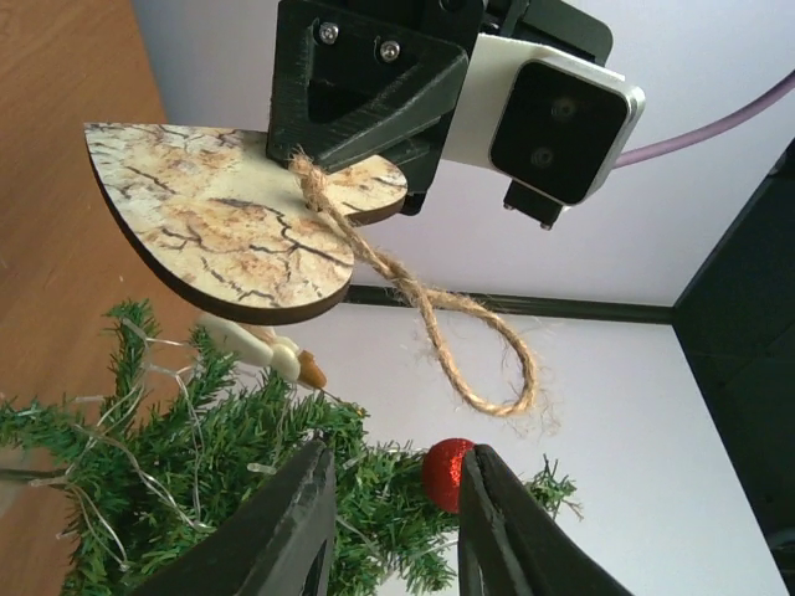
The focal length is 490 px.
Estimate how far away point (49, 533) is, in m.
0.51
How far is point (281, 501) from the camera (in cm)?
6.7
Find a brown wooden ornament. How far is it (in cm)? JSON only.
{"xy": [219, 220], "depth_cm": 10.1}
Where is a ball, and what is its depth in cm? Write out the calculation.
Location: (442, 462)
Edge pixels: (436, 504), (452, 439)
Size in pixels = sqrt((452 - 436)^2 + (504 - 439)^2) = 67 px
Physical size ≈ 4.3 cm
Distance from the camera = focal length * physical size / size in pixels = 490 * 4.3 / 67 = 31.4 cm
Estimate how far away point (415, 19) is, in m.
0.17
